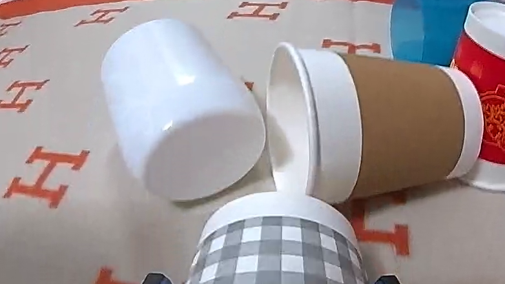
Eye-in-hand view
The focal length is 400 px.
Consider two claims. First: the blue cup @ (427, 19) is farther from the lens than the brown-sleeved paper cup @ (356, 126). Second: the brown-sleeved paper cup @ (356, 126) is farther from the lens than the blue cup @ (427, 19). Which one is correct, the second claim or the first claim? the first claim
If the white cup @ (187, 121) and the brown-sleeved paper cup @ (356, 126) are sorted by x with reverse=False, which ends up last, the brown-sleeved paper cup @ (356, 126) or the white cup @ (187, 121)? the brown-sleeved paper cup
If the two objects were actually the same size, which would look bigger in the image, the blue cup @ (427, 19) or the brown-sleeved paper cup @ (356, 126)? the brown-sleeved paper cup
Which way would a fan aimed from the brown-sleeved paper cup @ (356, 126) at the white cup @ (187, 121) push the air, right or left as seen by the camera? left
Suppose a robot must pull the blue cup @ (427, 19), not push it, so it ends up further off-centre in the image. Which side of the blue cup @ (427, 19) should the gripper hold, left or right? right
